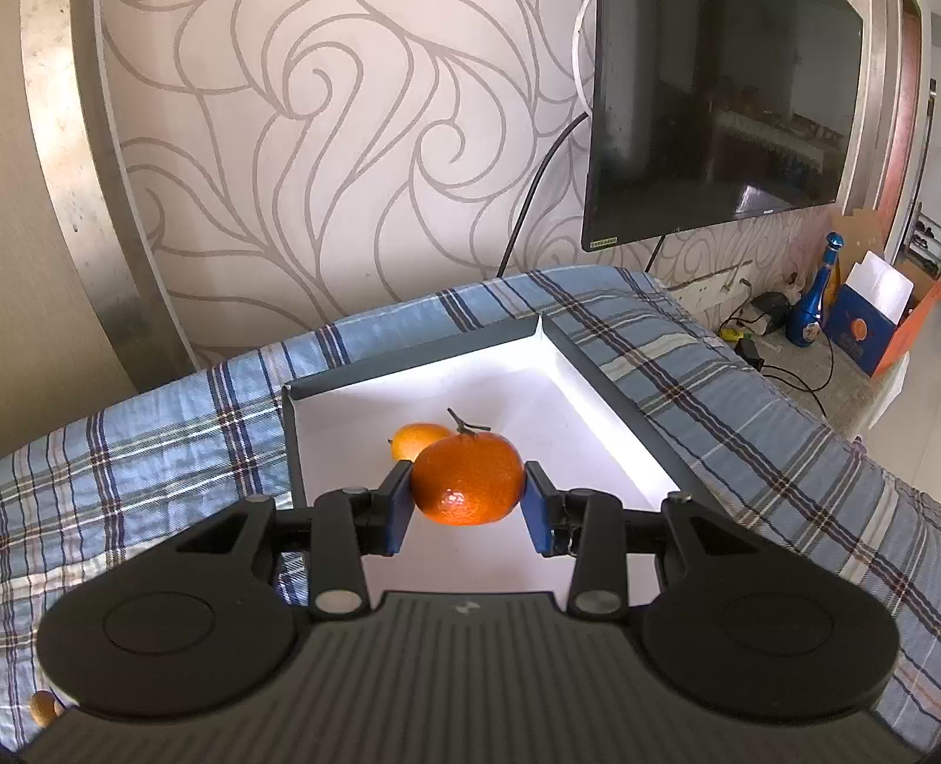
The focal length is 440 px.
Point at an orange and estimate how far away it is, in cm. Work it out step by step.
Pixel: (410, 439)
Opposite edges: (391, 454), (436, 424)
Size in the image = sqrt((436 - 391)^2 + (454 - 424)^2) = 54 px
Actual size ≈ 2.9 cm
Depth = focal length * actual size / size in the image = 440 * 2.9 / 54 = 23.6 cm
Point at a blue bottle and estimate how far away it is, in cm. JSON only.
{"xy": [805, 314], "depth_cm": 85.8}
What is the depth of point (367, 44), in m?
0.315
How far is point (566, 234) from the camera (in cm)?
56.1
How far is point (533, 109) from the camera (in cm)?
43.1
